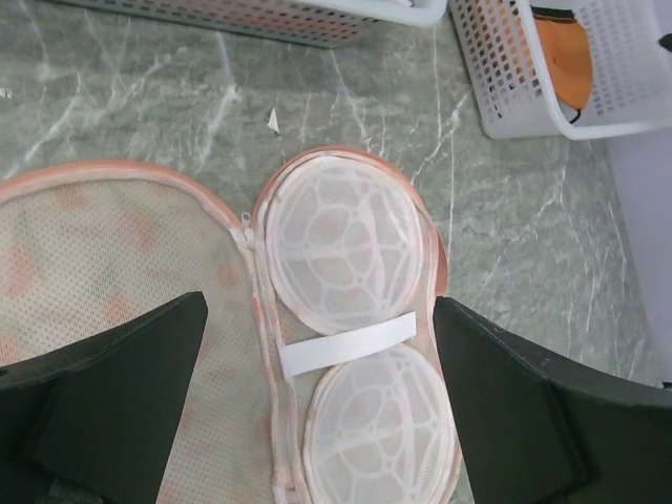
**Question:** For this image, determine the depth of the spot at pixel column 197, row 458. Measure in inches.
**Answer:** It's about 10.4 inches away.

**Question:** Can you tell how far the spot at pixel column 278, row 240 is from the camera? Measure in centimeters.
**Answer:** Roughly 30.9 centimeters.

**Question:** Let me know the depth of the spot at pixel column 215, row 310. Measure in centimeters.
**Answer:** About 29.2 centimeters.

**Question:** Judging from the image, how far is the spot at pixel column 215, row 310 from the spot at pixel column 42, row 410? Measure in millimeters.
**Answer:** roughly 228 millimeters

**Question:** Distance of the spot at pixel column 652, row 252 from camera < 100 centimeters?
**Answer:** Yes

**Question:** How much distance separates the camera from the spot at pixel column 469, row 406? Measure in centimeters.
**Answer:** 11.1 centimeters from the camera.

